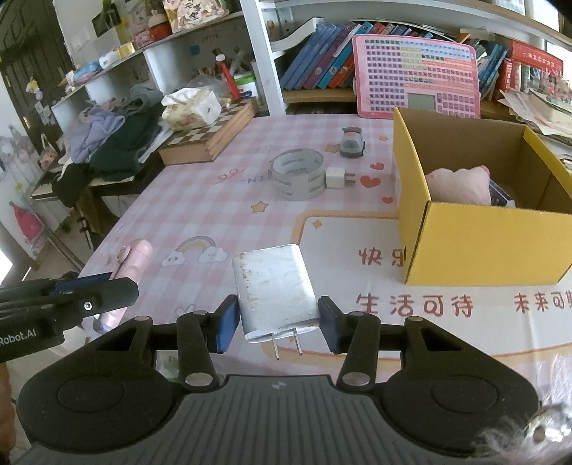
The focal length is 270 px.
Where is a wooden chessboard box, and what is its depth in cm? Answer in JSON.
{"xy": [211, 138], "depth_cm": 52.7}
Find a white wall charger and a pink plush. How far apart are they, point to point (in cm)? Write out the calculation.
White wall charger: pixel (274, 290), depth: about 13.7 cm
Pink plush: pixel (458, 184), depth: about 25.4 cm
Difference in the image plane: about 23.1 cm
Depth difference = 25.4 - 13.7 = 11.7 cm
Straight-line distance = sqrt(difference in the image plane^2 + depth difference^2) = sqrt(23.1^2 + 11.7^2) = 25.9 cm
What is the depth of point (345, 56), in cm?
55.9
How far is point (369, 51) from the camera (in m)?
0.491
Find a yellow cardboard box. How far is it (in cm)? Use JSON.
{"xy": [476, 243], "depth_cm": 19.6}
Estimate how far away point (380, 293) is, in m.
0.268
